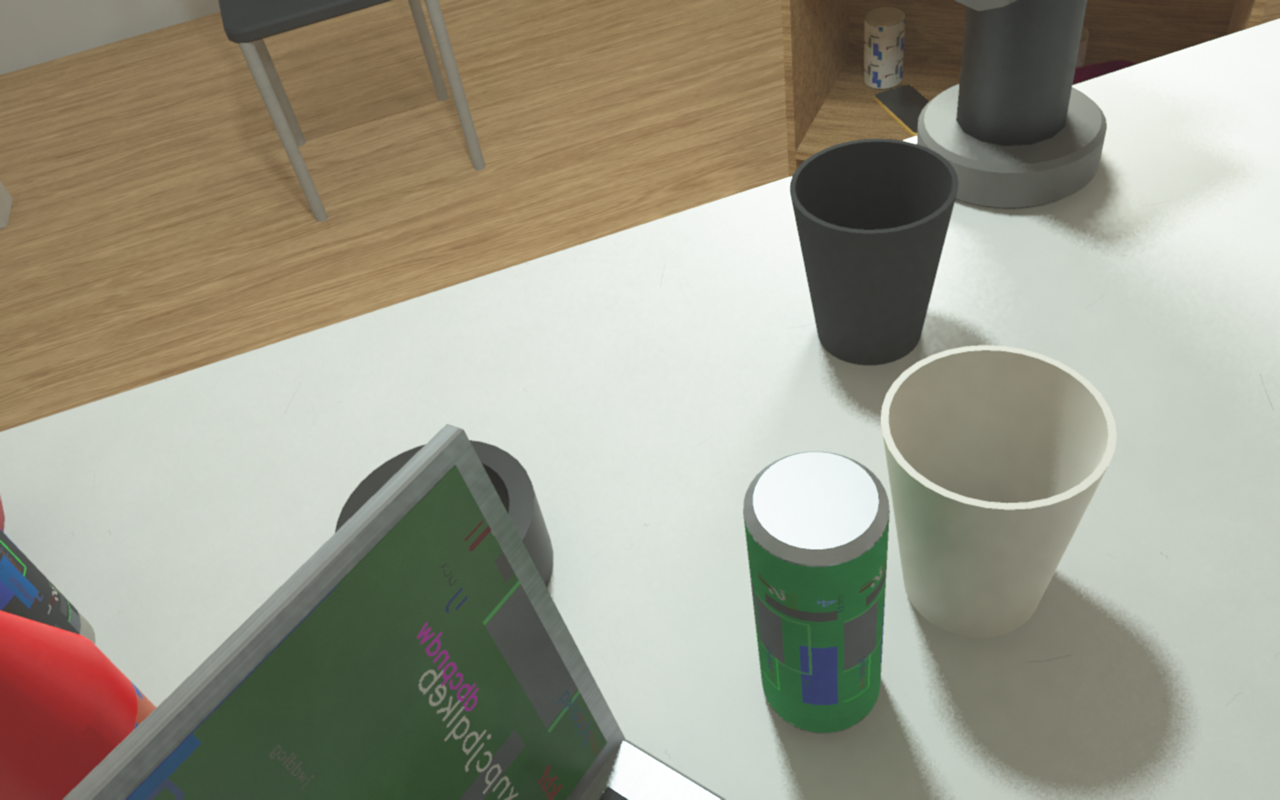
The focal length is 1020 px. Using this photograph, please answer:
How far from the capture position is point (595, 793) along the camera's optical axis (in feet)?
1.423

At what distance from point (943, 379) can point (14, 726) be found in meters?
0.374

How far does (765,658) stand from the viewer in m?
0.430

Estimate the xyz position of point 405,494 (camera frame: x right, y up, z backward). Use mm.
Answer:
(-74, -30, -322)

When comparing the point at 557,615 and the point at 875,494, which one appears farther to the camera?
the point at 557,615

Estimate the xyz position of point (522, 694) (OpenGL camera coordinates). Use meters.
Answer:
(-0.044, -0.111, -0.388)

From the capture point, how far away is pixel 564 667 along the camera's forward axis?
1.328 ft

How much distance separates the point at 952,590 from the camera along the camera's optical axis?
44.5 cm

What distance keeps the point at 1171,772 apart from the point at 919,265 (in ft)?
0.876

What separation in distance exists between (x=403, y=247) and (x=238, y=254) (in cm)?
39.1

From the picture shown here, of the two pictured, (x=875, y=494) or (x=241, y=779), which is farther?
(x=875, y=494)

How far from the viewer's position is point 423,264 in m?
2.161

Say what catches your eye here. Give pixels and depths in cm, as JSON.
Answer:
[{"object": "cup", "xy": [990, 454], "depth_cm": 47.9}]

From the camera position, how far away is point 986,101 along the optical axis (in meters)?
0.668

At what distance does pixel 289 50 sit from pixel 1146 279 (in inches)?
113.95

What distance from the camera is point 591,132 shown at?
8.015 feet

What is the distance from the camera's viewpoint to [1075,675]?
1.487ft
